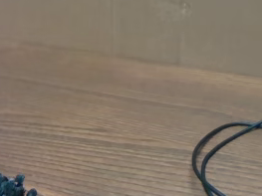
In camera coordinates, point (9, 49) has a depth of 74.2 cm.
The scene depth at point (57, 6) is 71.3 cm.
Relative to the camera, point (193, 4) sits at a depth of 58.9 cm.
The distance from point (97, 167) to point (253, 117) is 24.1 cm.
From the lens, point (155, 170) is about 38.4 cm away.
From where the picture was taken, point (253, 117) is about 47.3 cm away.
The distance from point (9, 49) to point (155, 170) is 49.9 cm.
The distance from the camera to point (97, 167) is 39.5 cm.
